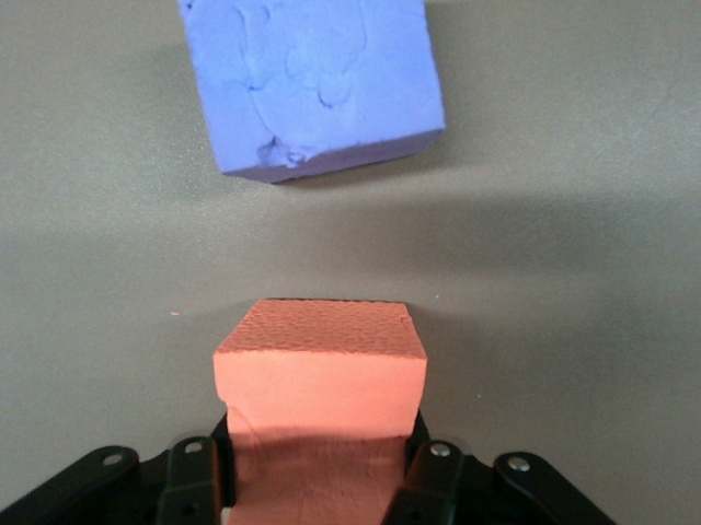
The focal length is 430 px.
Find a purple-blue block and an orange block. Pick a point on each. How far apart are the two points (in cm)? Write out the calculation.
Purple-blue block: at (314, 86), depth: about 10.8 cm
Orange block: at (320, 377), depth: about 12.2 cm
Offset across the image: about 7.8 cm
Depth offset = 12.2 - 10.8 = 1.4 cm
Distance = sqrt(offset across the image^2 + depth offset^2) = sqrt(7.8^2 + 1.4^2) = 7.9 cm
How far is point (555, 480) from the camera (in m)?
0.10
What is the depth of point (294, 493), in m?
0.13
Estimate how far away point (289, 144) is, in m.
0.11
